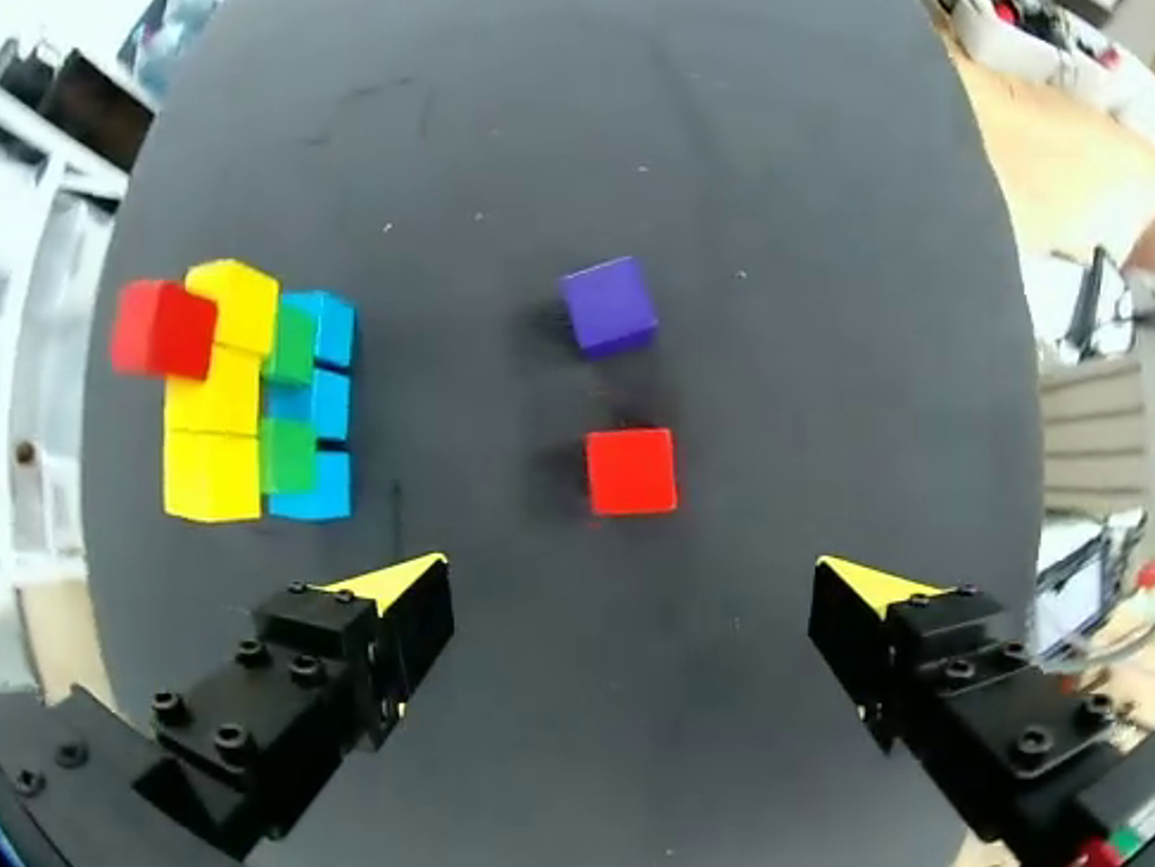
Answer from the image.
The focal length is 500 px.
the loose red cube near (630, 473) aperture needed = 3 centimeters
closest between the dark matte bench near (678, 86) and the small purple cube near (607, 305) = the small purple cube
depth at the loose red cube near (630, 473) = 18 centimeters
